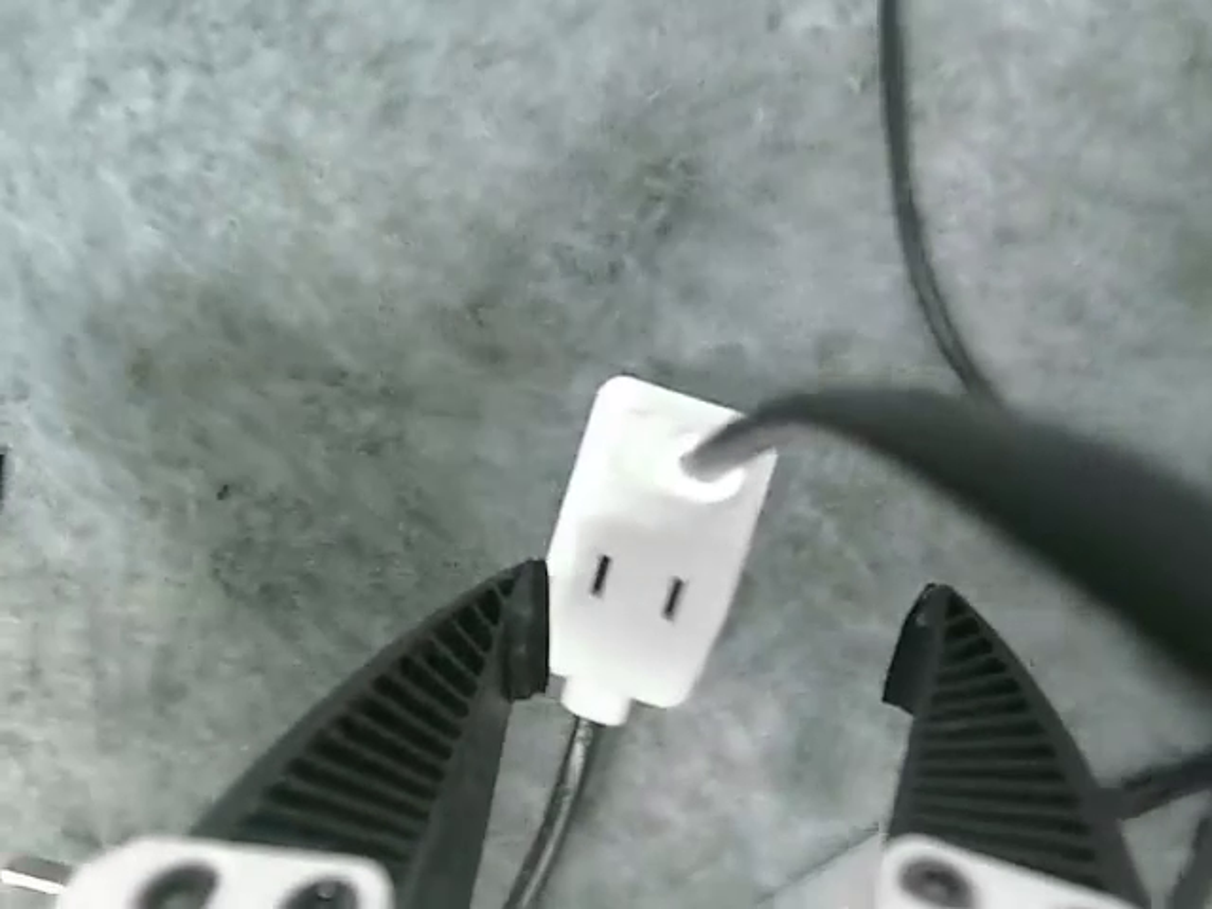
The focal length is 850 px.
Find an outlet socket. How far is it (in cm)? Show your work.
Pixel: (654, 540)
Endpoints: (593, 721), (696, 398)
Size in pixels = √((696 - 593)² + (721 - 398)²) = 339 px
Real size ≈ 5.7 cm
Depth = focal length × real size / size in pixels = 850 × 5.7 / 339 = 14.3 cm
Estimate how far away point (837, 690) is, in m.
0.15
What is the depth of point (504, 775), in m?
0.16
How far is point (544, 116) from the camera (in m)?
0.15
